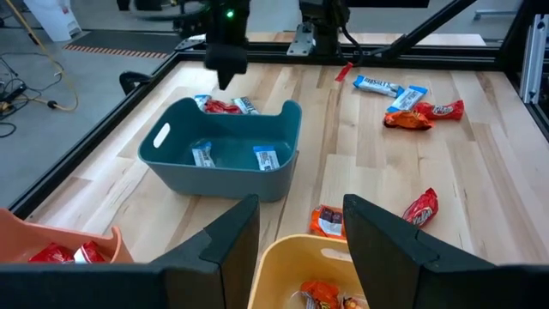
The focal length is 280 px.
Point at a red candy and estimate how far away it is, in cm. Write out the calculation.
Location: (435, 112)
Edge pixels: (414, 109), (463, 109)
Size in the image = 463 - 414 = 49 px
Real size ≈ 7.8 cm
Distance = focal length · real size / size in the image = 280 · 7.8 / 49 = 44.6 cm
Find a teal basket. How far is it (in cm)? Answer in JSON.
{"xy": [187, 127], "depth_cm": 44.3}
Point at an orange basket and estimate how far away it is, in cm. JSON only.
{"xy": [26, 237], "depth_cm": 32.9}
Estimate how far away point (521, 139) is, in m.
0.416
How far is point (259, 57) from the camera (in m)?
0.656
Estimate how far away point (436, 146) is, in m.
0.422
